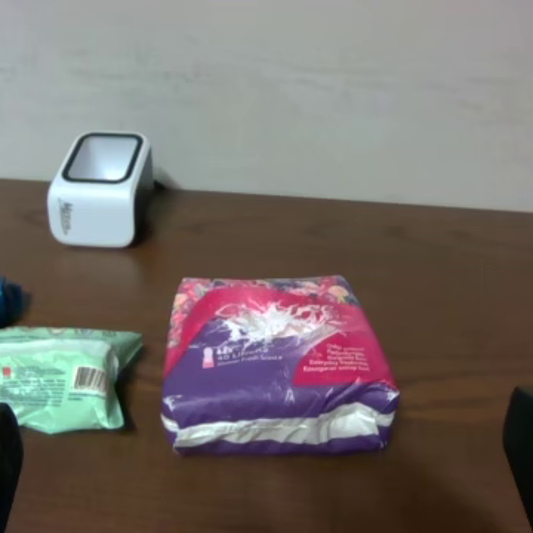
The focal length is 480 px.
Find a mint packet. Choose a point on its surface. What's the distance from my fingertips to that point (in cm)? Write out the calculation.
Where the fingertips would meet: at (250, 441), depth ≈ 9.5 cm
Mint packet: at (40, 369), depth ≈ 30.0 cm
Ahead = object depth - fingertip depth = 30.0 - 9.5 = 20.5 cm
Right of the fingertips ≈ -13.2 cm
Down from the fingertips ≈ 3.1 cm
Distance = √(ahead² + right² + down²) = √(20.5² + (-13.2)² + 3.1²) = 24.6 cm
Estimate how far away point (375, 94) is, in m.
0.556
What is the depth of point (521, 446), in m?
0.089
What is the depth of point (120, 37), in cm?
55.5
